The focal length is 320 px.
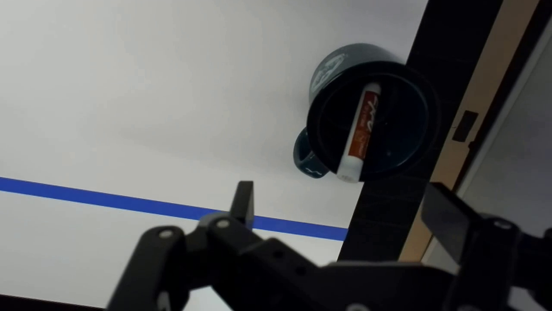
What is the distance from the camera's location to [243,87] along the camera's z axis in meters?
0.332

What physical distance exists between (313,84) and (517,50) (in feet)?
3.489

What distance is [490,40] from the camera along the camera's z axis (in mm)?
1004

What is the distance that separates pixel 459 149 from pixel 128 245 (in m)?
1.161

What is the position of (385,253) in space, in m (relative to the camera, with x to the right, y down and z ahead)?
(0.492, 0.439, 1.440)

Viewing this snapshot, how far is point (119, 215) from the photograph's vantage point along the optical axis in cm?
42.6

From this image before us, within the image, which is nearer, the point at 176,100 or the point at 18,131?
the point at 176,100

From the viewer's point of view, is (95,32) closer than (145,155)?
Yes

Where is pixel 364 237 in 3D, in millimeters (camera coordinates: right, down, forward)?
(385, 359, 1399)

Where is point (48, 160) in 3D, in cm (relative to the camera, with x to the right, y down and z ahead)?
(-28.1, 0.4, 39.0)

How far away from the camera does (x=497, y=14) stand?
0.972 meters

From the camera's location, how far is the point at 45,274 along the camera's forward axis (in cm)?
49.5

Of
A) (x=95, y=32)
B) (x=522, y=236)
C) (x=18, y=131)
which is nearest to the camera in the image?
(x=522, y=236)

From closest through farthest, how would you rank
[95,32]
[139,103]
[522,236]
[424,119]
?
[522,236]
[424,119]
[95,32]
[139,103]

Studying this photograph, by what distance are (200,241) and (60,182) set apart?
38.5 centimetres

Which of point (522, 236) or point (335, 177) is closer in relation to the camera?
point (522, 236)

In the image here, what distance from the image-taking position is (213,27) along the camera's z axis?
0.304 m

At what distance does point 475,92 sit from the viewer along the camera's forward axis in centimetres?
108.7

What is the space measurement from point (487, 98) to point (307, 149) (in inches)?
41.79

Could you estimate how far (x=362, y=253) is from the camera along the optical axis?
144.8 cm

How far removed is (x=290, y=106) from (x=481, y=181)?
1.040 metres

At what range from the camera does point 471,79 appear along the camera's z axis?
1070 millimetres

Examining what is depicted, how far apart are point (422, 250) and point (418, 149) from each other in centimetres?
134.7
